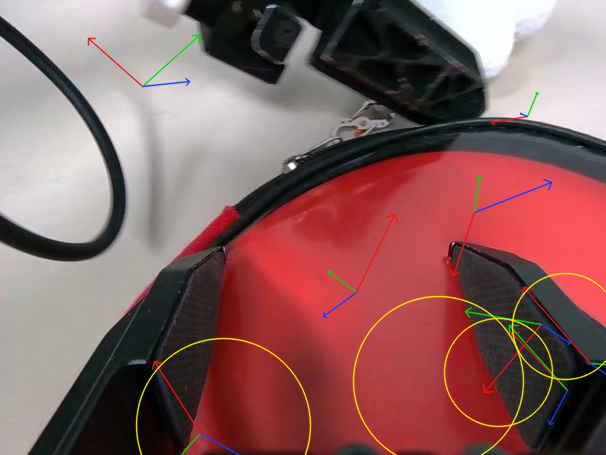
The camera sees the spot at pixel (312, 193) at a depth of 4.5 in.
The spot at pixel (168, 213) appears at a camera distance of 5.6 in.
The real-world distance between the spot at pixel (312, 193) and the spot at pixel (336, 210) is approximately 0.3 in.
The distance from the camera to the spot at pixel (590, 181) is 4.5 in.
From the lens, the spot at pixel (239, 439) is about 3.3 in away.
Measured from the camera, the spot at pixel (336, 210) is 4.5 in away.
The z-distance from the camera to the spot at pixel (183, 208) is 5.6 in.
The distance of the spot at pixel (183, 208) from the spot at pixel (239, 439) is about 3.4 in.
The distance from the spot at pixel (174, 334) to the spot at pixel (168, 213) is 3.3 in.
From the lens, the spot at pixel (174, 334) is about 2.6 in away.
